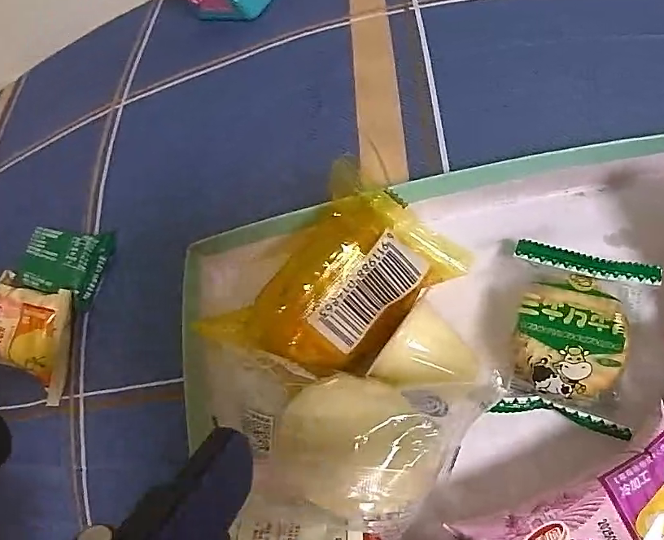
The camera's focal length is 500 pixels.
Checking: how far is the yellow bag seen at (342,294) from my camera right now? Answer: Around 19.0cm
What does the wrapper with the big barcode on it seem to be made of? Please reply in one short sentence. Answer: It seems to be made of shiny, see-through yellow plastic.
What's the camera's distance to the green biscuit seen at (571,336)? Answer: Around 17.9cm
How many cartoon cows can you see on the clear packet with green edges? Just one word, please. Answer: One
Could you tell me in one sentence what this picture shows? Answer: Several wrapped snacks sit in a white tray with a pale green rim on a blue checked cloth, with a couple more packets lying outside it on the left.
